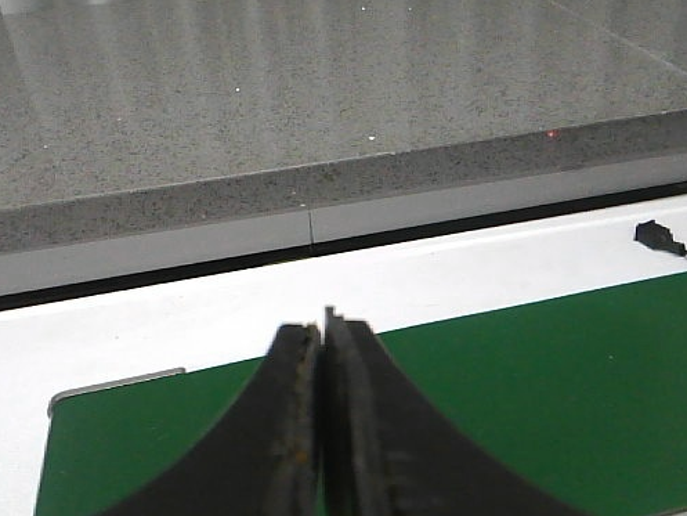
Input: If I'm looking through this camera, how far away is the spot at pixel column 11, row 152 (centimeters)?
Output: 60.8 cm
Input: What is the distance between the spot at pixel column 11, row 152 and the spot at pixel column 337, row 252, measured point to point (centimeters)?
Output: 31.2 cm
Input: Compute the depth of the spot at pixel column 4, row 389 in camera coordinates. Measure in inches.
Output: 19.8 in
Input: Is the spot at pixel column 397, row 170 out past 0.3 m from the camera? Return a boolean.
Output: true
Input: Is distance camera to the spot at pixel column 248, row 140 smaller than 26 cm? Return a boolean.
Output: false
